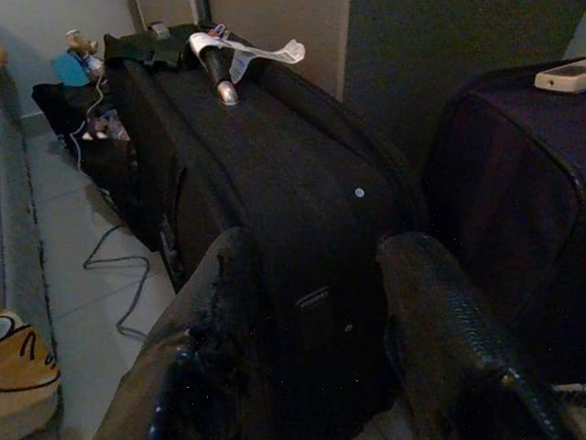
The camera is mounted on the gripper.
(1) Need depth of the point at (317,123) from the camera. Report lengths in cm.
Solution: 39.8
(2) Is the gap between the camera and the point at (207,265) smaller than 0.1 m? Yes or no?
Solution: yes
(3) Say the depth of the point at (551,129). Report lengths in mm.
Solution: 327
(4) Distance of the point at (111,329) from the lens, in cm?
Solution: 88.0
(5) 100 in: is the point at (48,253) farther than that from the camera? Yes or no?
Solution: no
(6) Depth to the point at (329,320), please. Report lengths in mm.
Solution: 342
